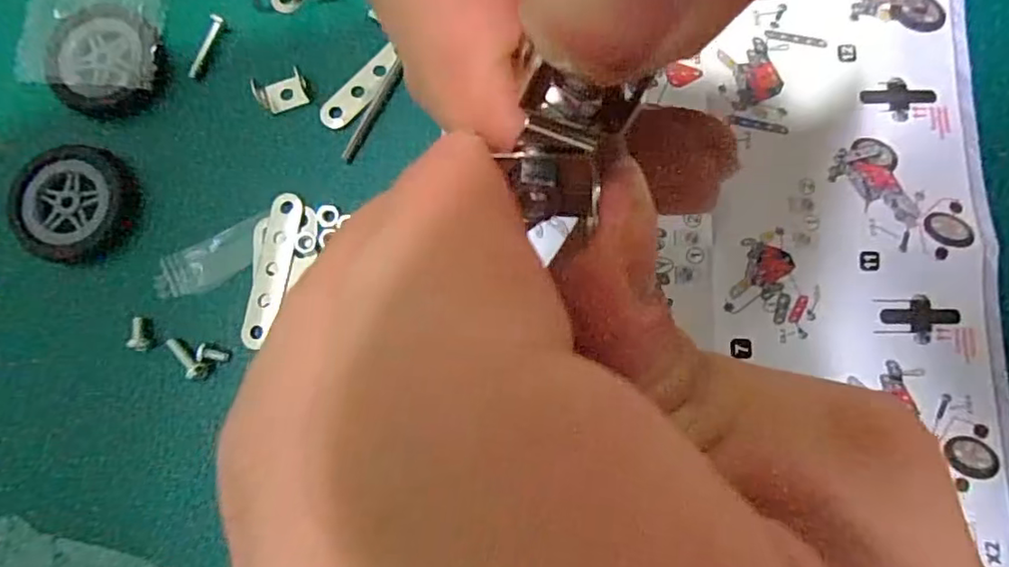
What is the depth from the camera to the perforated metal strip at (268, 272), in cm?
17.6
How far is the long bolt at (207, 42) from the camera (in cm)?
18.6
